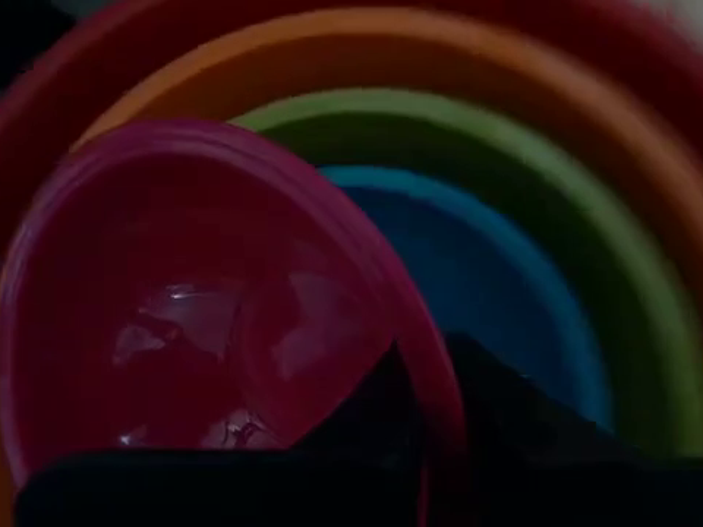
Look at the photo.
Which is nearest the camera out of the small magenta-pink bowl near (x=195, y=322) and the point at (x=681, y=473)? the point at (x=681, y=473)
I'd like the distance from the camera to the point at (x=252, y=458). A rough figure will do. 4 centimeters
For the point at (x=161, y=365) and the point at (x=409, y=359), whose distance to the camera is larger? the point at (x=161, y=365)
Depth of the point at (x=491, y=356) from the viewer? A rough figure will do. 9 centimeters
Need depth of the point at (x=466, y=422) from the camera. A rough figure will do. 8 centimeters
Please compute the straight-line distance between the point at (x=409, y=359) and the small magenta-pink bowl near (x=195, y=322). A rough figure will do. 7 centimeters
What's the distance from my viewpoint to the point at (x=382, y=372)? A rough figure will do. 8 centimeters
